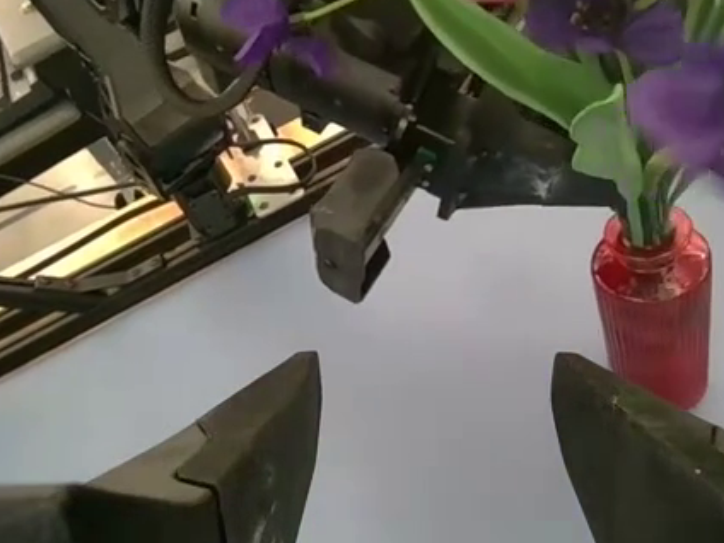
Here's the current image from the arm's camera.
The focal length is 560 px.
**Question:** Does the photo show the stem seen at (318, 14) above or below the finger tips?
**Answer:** above

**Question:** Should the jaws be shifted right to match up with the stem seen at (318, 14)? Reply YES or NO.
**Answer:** NO

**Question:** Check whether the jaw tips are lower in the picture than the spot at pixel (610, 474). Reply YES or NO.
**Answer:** NO

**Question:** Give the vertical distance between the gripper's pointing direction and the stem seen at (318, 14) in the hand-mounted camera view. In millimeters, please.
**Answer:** 78 mm up

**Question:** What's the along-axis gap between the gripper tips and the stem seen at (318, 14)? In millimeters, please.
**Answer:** 133 mm

